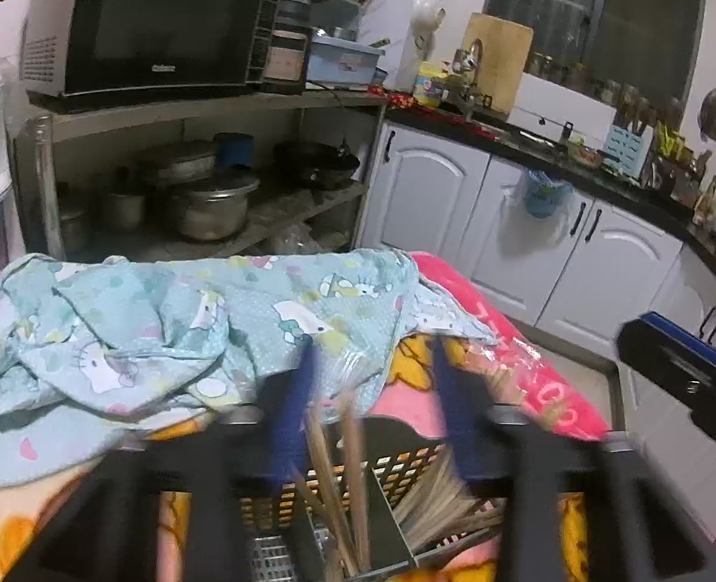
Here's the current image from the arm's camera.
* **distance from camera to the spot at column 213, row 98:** 61.0 cm
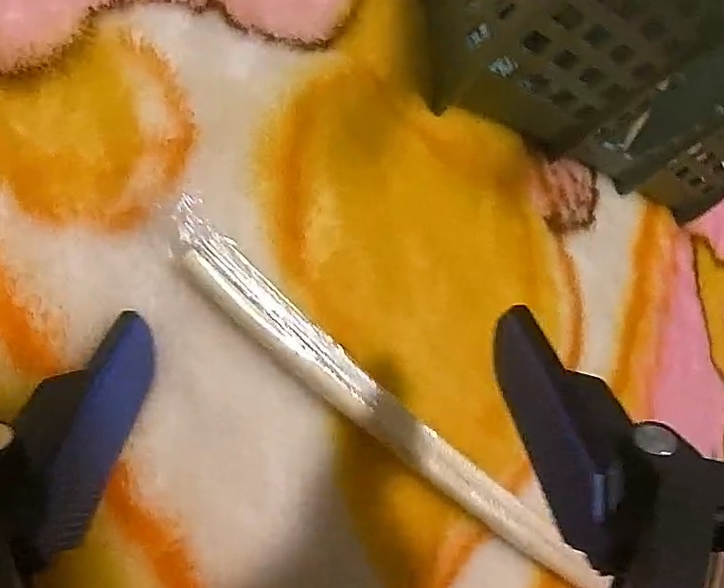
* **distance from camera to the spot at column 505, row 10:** 16.7 cm
